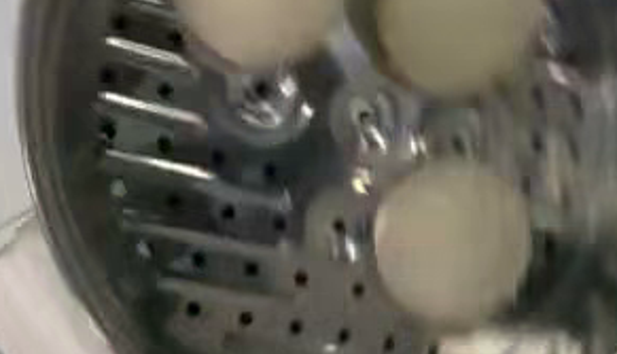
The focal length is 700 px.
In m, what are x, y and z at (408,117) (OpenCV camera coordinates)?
(0.047, -0.028, 0.337)

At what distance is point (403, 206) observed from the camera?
312 millimetres

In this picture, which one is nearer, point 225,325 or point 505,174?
point 225,325

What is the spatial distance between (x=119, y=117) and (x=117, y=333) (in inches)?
4.11

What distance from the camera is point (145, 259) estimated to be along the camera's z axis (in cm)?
30.4

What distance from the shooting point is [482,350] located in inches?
13.62

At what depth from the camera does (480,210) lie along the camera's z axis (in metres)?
0.300

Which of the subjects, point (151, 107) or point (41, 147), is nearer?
point (41, 147)

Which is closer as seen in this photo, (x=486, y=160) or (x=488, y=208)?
(x=488, y=208)

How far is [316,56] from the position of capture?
32.5cm

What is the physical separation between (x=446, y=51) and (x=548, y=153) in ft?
0.297

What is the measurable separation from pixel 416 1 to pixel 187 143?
0.117 meters

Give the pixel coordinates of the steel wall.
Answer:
(64, 92)

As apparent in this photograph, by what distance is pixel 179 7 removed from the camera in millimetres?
286

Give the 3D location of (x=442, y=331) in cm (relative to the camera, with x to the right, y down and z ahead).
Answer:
(6.6, 7.7, 34.1)

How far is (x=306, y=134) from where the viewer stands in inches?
12.76

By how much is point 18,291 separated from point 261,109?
135mm

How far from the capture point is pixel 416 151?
0.337 m
